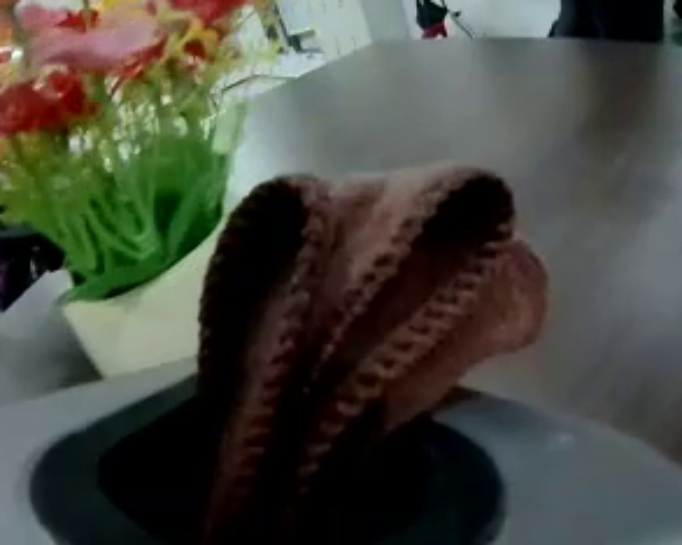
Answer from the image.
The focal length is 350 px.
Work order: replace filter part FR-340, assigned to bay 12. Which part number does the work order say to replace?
The work order says to replace part FR-340.
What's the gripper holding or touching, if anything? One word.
Unclear
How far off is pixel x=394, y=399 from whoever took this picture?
Looks like 114 millimeters.
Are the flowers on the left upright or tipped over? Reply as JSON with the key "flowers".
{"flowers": "upright"}
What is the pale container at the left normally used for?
It's a planter, normally used to hold flowers or plants.
